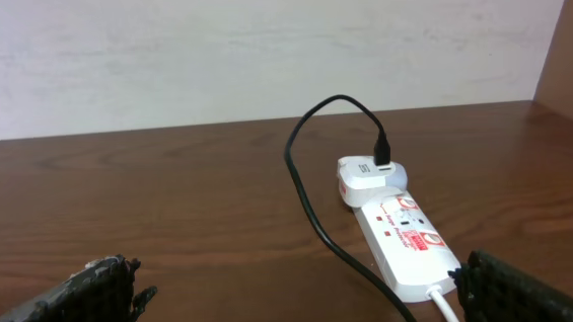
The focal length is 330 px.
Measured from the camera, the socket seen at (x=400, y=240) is 0.292 m away.
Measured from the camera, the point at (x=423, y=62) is 0.598 m away.
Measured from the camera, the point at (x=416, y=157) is 0.470 m away.
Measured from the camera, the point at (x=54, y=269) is 0.325 m away.
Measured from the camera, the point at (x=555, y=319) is 0.059 m away.
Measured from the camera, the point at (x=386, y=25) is 0.559 m away.
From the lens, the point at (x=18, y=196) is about 0.443 m away.
